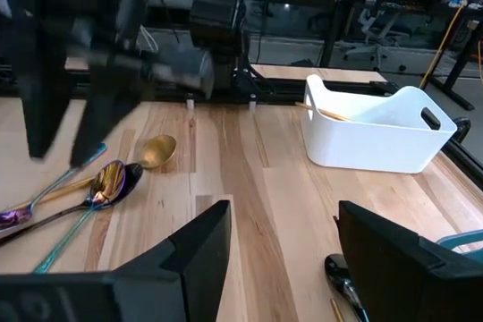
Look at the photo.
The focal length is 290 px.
[request] From the wrist cam's point of view, where is the black utensil at (343, 282) relative to the gripper's aim, horizontally and vertically? Reply in plain English.
[reply] 2.6 inches right and 5.8 inches down, then it's aligned.
[request] gripper pushed 3 inches where it points... still short of the black utensil at (343, 282)? Write 1 for yes and 0 for no.
[reply] 1
